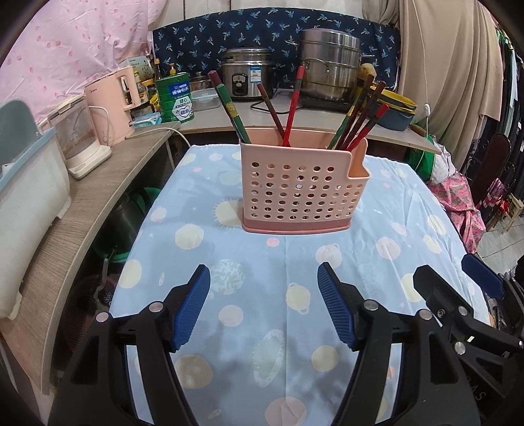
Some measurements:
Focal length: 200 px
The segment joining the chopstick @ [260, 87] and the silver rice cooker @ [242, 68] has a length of 0.643m.
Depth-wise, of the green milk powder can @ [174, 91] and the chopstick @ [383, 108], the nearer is the chopstick.
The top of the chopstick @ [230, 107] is 0.212m above the table.
